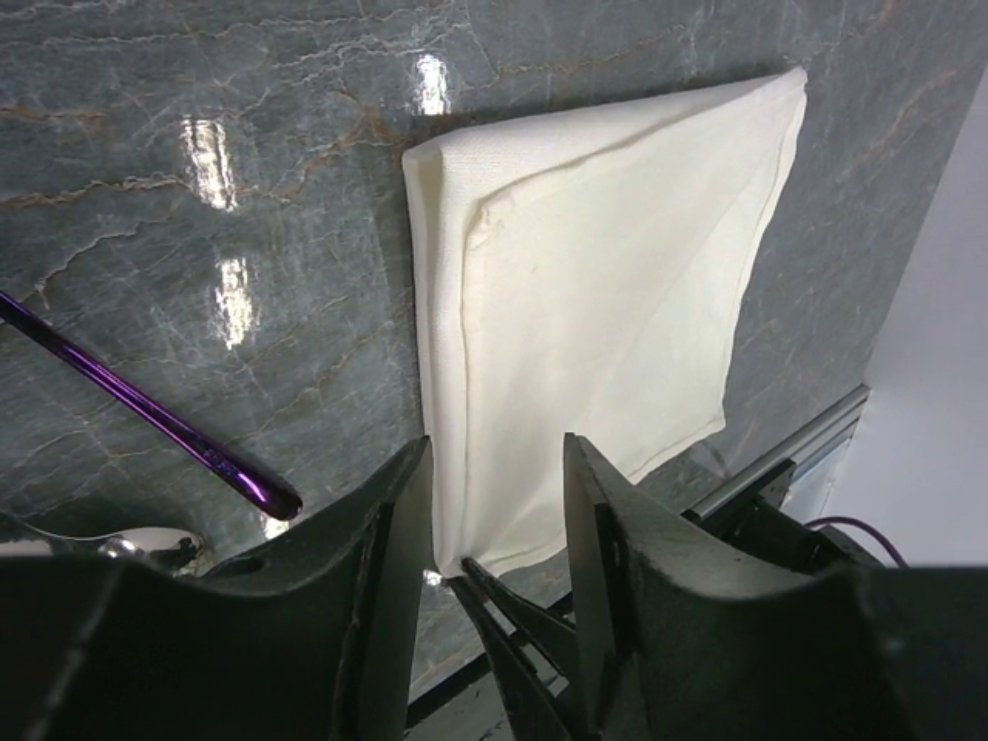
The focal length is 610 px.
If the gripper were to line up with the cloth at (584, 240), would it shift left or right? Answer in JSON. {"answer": "right"}
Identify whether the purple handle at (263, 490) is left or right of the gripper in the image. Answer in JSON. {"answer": "left"}
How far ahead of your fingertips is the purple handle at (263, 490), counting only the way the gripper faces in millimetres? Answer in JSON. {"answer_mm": 23}
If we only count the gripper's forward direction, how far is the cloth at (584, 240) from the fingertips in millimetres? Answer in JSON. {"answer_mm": 127}
